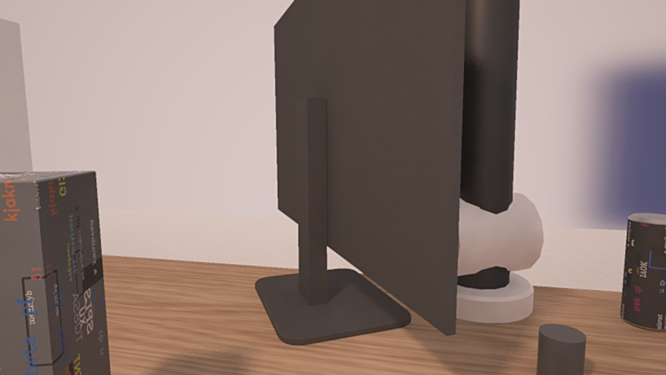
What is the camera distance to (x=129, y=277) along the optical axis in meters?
0.690

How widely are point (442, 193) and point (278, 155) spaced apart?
55.5cm

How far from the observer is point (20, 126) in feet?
6.889

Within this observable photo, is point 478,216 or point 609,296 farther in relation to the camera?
point 609,296

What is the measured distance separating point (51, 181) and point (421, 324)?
1.404ft

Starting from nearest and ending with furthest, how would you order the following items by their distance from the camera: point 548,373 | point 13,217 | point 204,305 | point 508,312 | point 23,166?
point 13,217 → point 548,373 → point 508,312 → point 204,305 → point 23,166

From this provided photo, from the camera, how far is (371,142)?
405 millimetres

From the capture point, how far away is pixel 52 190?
0.716 ft

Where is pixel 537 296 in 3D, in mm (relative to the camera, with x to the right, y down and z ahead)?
(296, 158, 599)

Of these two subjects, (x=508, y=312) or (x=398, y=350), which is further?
(x=508, y=312)

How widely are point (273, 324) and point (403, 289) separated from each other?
0.212m

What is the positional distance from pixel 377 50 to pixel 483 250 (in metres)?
0.280

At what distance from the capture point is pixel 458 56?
277mm

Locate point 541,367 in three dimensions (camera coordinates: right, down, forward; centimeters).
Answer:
(19.4, 16.8, 38.5)

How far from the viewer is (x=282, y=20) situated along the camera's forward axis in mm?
729

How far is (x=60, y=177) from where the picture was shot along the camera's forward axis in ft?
0.746

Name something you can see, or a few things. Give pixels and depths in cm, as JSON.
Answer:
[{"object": "monitor", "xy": [368, 164], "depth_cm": 41.4}]

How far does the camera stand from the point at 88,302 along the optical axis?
10.12 inches
